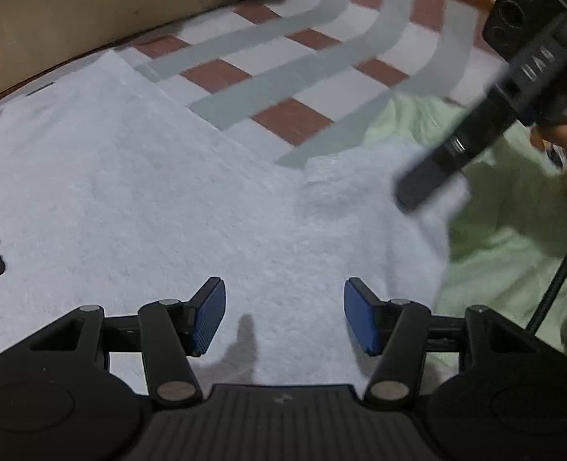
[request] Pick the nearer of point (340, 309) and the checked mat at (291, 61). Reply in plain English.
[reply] The closer one is point (340, 309).
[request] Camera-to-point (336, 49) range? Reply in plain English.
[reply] Roughly 519 mm from the viewpoint.
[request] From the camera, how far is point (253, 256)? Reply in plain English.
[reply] Around 271 mm.
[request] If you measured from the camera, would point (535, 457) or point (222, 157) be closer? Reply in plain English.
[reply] Looks like point (535, 457).
